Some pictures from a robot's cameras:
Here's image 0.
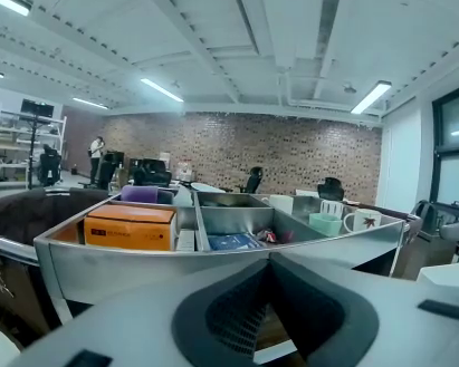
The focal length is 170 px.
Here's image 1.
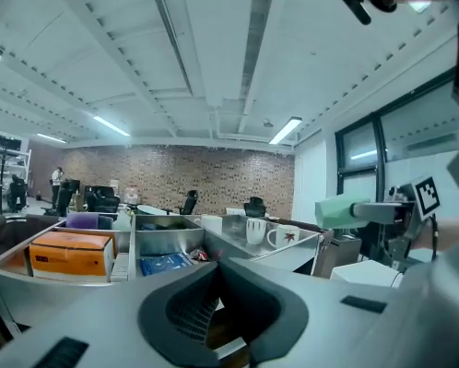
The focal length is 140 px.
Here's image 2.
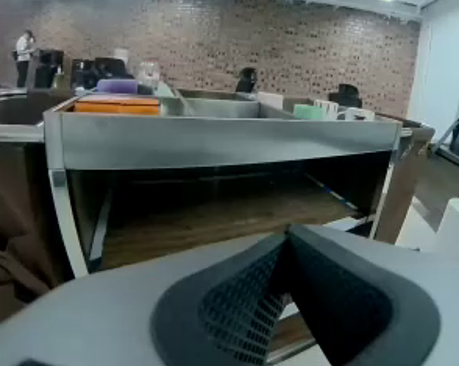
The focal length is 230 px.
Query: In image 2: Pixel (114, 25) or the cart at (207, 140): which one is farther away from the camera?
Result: pixel (114, 25)
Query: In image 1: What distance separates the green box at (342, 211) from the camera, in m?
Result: 0.20 m
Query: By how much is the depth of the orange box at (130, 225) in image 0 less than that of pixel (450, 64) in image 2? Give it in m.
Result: 1.56 m
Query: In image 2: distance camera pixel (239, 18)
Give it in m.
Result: 3.01 m
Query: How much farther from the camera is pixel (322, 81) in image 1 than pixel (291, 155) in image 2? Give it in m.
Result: 1.19 m
